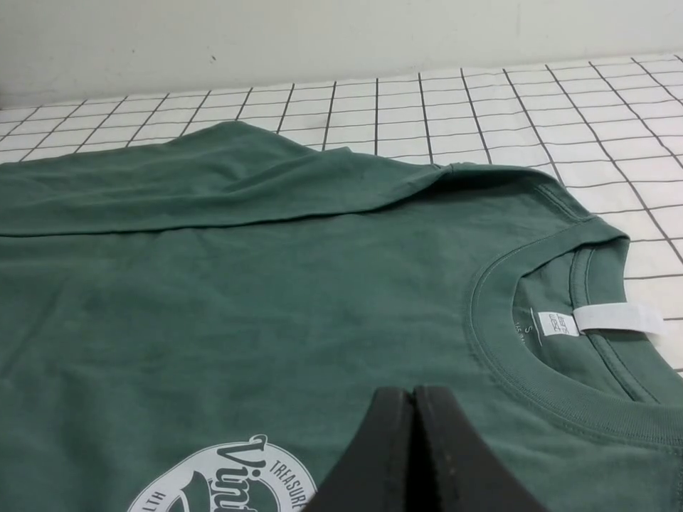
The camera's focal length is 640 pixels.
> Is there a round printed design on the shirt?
Yes, near the bottom edge
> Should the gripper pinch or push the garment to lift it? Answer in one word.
Pinch
> Looking at this photo, what's the depth of pixel x=212, y=200 (metres)? Round it. Return JSON.
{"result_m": 0.50}
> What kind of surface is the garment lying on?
A white surface with black grid lines
